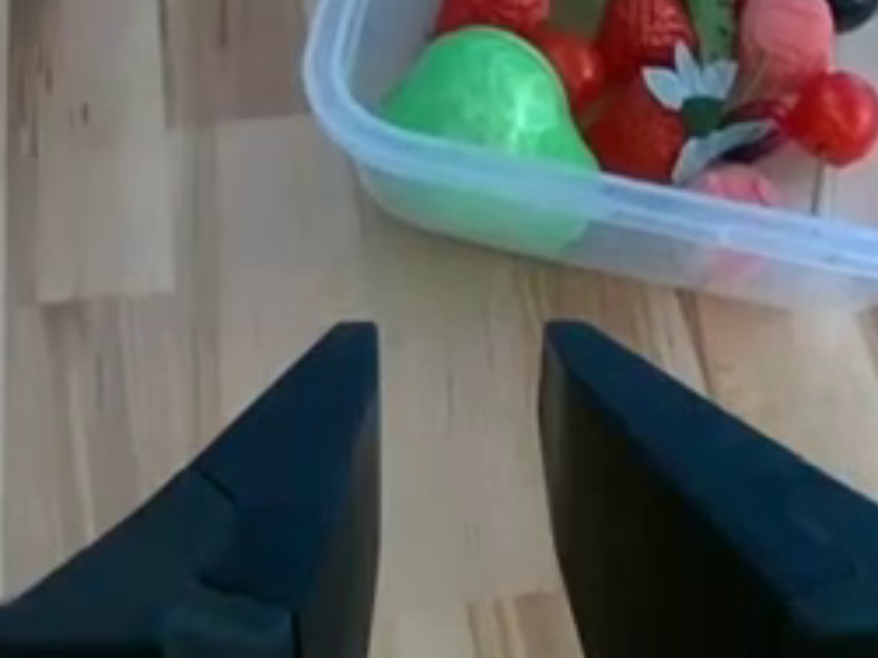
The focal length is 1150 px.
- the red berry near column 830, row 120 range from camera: 30.9 cm
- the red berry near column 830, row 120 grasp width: 2.4 cm
